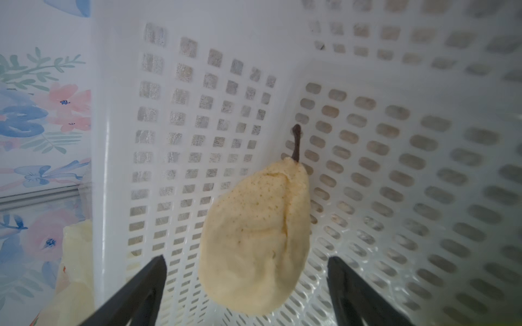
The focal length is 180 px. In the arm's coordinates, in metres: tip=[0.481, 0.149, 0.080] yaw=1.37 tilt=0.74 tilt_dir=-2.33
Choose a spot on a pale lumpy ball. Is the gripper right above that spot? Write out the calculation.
Pale lumpy ball: pixel (256, 226)
Spot straight below the gripper: (250, 267)
Error right in the picture ≈ 0.002 m
Error up in the picture ≈ 0.020 m
Picture right, in the arm's axes = (cos(yaw), sin(yaw)) = (cos(1.37), sin(1.37)) = (0.199, 0.980)
Picture up, in the arm's axes = (-sin(yaw), cos(yaw)) = (-0.980, 0.199)
Move = error right × picture right + error up × picture up = 0.002 × (0.199, 0.980) + 0.020 × (-0.980, 0.199) = (-0.019, 0.006) m
New position = tip + move = (0.481, 0.149) + (-0.019, 0.006) = (0.462, 0.155) m
Distance to move = √((-0.019)² + 0.006²) = 0.01992 m
Lined up (within 0.02 m)? 0.01992 < 0.02, so yes
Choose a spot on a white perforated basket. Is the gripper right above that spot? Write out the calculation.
White perforated basket: pixel (395, 78)
Spot straight below the gripper: (250, 267)
Error right in the picture ≈ 0.054 m
Error up in the picture ≈ 0.094 m
Picture right, in the arm's axes = (cos(yaw), sin(yaw)) = (cos(1.37), sin(1.37)) = (0.199, 0.980)
Picture up, in the arm's axes = (-sin(yaw), cos(yaw)) = (-0.980, 0.199)
Move = error right × picture right + error up × picture up = 0.054 × (0.199, 0.980) + 0.094 × (-0.980, 0.199) = (-0.081, 0.072) m
New position = tip + move = (0.481, 0.149) + (-0.081, 0.072) = (0.400, 0.221) m
Distance to move = √((-0.081)² + 0.072²) = 0.108 m
Lined up (within 0.02 m)? 0.108 ≥ 0.02, so no
